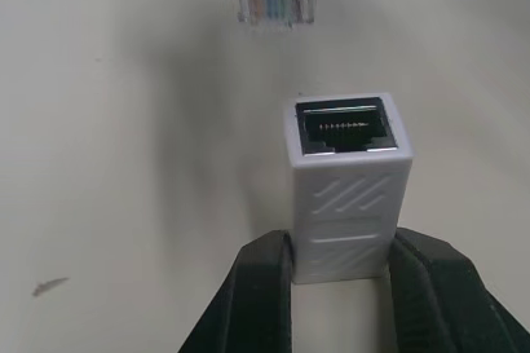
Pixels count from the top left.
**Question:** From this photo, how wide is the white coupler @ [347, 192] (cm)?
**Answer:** 1.9 cm

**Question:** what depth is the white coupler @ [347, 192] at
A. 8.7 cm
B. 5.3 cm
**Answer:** A. 8.7 cm

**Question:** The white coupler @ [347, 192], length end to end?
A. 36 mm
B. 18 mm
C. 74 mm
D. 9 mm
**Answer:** A. 36 mm

